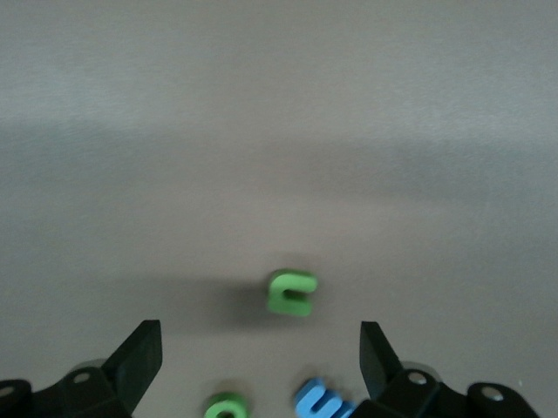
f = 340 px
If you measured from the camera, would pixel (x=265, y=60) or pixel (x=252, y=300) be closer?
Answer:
The nearer one is pixel (x=265, y=60).
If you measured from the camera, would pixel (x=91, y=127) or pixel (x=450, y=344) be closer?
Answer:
The nearer one is pixel (x=91, y=127).
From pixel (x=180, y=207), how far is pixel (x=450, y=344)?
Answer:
That's roughly 6.9 in.
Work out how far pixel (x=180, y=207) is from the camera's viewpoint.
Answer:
Roughly 6.9 in from the viewpoint.
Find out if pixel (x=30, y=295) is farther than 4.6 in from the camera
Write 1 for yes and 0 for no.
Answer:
1
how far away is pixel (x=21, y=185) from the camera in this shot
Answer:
Depth: 6.7 in.
